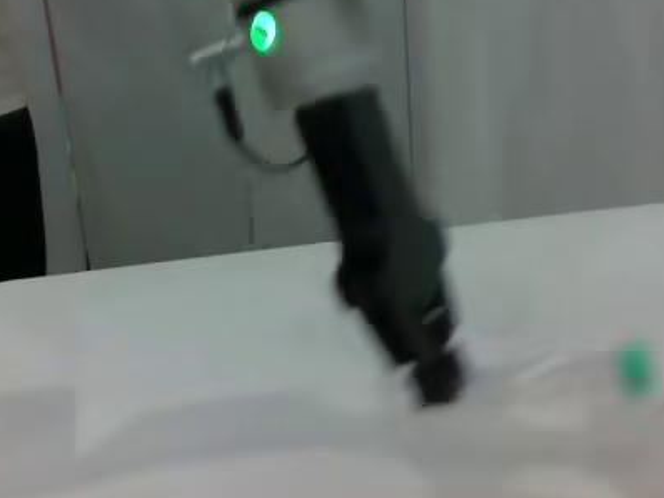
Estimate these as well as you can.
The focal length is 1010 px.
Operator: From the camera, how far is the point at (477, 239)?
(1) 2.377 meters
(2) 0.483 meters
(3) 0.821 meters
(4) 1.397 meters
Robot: 3
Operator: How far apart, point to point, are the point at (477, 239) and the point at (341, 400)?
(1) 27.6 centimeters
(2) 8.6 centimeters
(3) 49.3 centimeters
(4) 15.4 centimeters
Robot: 1
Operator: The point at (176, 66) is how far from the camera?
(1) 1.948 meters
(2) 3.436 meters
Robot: 1
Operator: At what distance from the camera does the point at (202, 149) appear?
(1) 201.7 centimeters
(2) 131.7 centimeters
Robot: 1
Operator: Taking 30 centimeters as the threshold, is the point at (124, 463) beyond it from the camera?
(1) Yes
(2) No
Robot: 1
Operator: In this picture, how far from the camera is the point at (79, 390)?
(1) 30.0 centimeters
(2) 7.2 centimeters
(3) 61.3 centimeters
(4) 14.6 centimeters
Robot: 3
